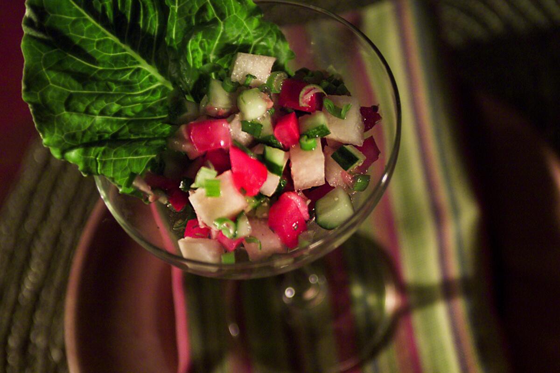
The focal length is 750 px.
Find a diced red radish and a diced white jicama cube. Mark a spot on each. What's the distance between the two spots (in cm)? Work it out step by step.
Diced red radish: pixel (286, 220), depth ≈ 23.5 cm
Diced white jicama cube: pixel (219, 203), depth ≈ 23.3 cm
Offset in the image plane ≈ 2.2 cm
Depth offset = 23.5 − 23.3 = 0.2 cm
Total distance = √(offset in the image plane² + depth offset²) = √(2.2² + 0.2²) = 2.2 cm
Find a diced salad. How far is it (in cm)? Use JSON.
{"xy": [265, 162], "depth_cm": 23.8}
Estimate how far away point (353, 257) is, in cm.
31.8
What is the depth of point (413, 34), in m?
0.330
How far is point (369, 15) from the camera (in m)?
0.339
